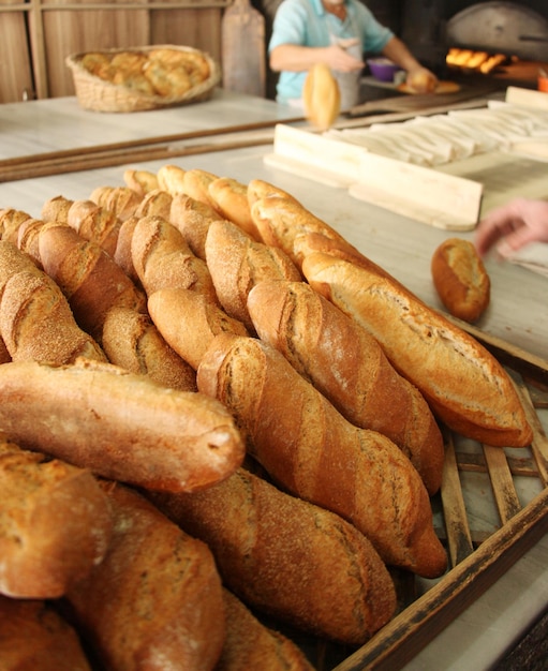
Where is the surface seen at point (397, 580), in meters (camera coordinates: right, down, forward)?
(0.16, 0.31, 0.78)

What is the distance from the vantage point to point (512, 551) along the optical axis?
76 centimetres

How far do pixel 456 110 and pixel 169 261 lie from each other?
2.61 meters

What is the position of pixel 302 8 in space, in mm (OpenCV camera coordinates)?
(183, -2073, 3912)

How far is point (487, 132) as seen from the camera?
2568 millimetres

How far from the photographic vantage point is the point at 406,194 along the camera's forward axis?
6.79 ft

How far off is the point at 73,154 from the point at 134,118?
86 cm

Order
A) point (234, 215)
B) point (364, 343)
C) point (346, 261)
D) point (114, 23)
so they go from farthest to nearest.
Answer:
point (114, 23) → point (234, 215) → point (346, 261) → point (364, 343)

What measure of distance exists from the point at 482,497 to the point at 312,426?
33 cm

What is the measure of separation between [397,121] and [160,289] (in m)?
2.39

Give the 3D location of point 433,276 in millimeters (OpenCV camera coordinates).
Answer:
(385, -144, 1491)

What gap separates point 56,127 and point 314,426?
2652 mm

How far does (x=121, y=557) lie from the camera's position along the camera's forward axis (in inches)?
22.0

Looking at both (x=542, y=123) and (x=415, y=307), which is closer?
(x=415, y=307)

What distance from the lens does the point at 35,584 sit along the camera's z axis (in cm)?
47

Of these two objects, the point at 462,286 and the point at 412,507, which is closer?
the point at 412,507

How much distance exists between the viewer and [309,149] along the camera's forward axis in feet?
7.84

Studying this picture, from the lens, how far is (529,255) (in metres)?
1.67

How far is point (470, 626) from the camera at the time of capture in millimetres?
729

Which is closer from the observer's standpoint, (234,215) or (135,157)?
(234,215)

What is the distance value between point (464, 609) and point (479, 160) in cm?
202

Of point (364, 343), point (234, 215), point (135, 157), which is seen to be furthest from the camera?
point (135, 157)

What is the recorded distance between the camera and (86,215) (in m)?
1.23
